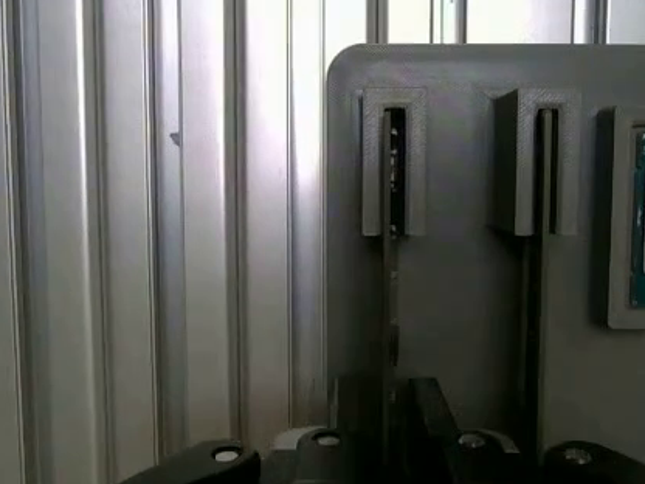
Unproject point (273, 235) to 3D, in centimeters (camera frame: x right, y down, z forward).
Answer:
(-1.4, -0.2, 17.7)

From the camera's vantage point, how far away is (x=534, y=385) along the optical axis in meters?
0.161

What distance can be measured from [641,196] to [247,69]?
0.364ft

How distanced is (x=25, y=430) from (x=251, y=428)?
6.8cm

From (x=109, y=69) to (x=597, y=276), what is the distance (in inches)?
5.85

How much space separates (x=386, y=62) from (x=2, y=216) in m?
0.118

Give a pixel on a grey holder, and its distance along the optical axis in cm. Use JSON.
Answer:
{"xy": [464, 326], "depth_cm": 16.9}

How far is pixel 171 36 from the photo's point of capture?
173 millimetres

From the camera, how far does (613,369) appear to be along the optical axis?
0.554 ft

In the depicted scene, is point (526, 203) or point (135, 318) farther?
point (135, 318)

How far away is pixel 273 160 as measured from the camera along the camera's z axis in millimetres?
175

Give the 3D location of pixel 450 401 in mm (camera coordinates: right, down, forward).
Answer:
(36, 44, 171)

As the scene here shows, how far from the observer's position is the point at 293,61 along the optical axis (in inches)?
6.75

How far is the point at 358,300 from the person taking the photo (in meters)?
0.171

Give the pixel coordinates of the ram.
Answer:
[389, 252]

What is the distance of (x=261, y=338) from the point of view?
18.0 centimetres

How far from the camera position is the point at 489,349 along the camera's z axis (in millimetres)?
169

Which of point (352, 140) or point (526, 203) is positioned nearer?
point (526, 203)
